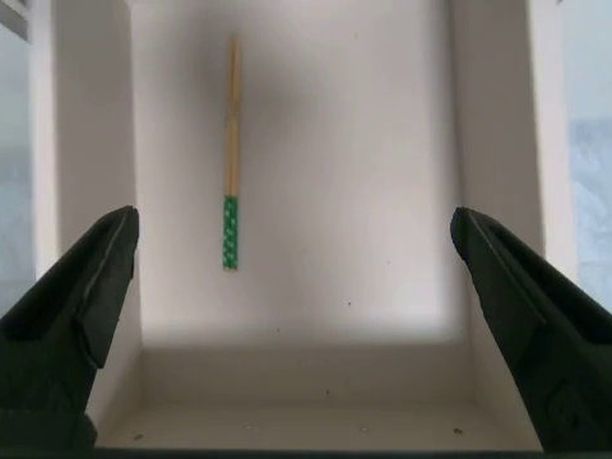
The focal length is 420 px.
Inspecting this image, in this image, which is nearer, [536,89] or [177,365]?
[536,89]

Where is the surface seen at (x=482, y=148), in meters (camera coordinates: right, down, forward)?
(0.141, -0.065, 0.349)

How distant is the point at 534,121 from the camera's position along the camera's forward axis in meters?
0.270

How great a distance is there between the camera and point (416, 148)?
39.0cm

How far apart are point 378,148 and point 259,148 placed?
0.109m

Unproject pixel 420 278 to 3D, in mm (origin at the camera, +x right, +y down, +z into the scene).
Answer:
(105, 46, 398)

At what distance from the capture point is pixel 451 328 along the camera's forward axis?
39.7cm

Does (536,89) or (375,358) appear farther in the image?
(375,358)

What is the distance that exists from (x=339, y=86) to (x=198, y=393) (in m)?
0.323

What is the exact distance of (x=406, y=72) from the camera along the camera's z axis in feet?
1.262

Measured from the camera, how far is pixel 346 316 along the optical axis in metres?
0.401

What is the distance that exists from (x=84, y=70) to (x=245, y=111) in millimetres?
139

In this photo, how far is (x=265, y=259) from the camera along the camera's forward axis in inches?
15.66

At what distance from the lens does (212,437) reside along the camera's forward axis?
1.081 feet

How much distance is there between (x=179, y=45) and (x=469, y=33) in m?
0.256

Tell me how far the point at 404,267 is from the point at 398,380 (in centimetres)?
10.7

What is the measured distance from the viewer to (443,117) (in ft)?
1.279

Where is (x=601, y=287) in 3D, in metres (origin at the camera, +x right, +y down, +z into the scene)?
(0.509, 0.101, 0.767)

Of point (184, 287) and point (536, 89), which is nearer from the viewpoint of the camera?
point (536, 89)

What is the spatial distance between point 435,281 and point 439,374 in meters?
0.087

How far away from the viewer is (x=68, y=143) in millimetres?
277
